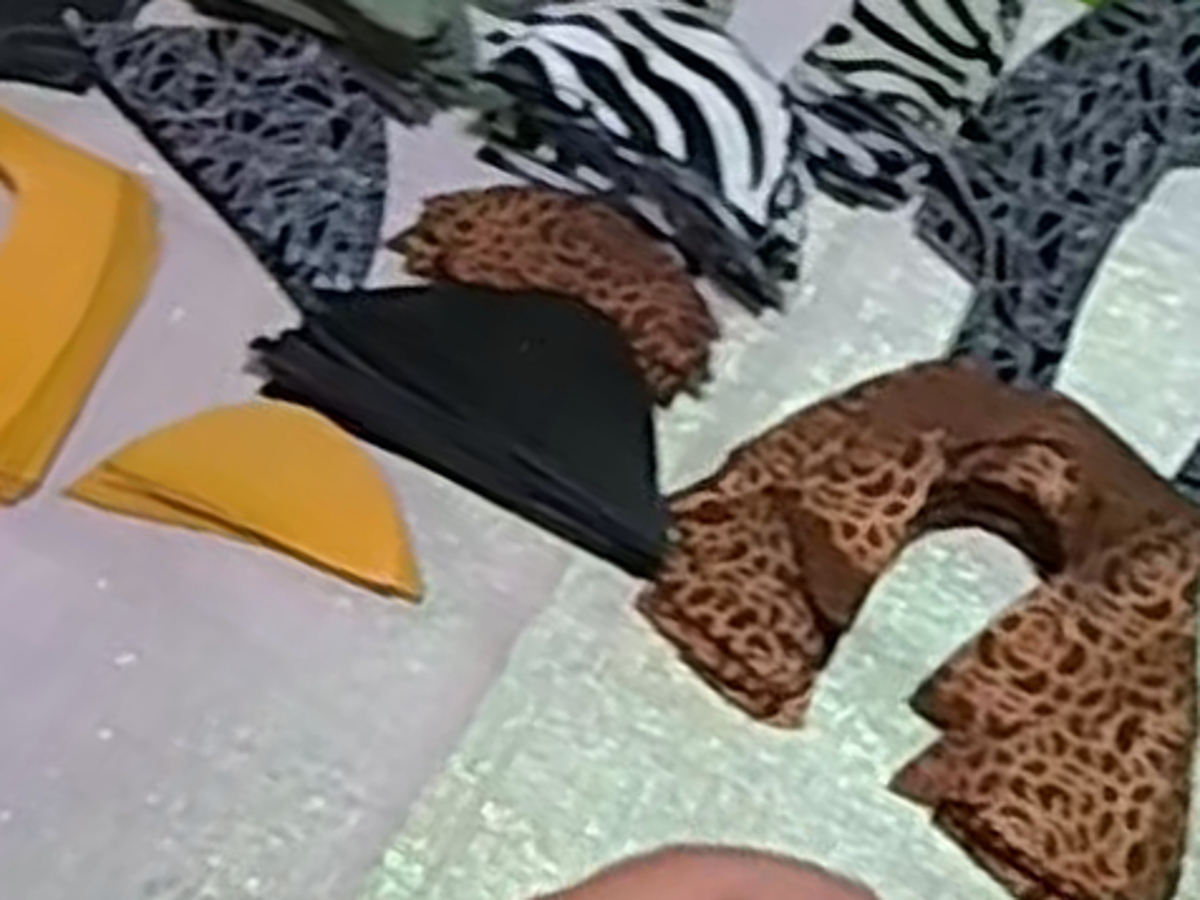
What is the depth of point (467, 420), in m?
0.644
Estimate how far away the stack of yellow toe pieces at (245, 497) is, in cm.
65.4
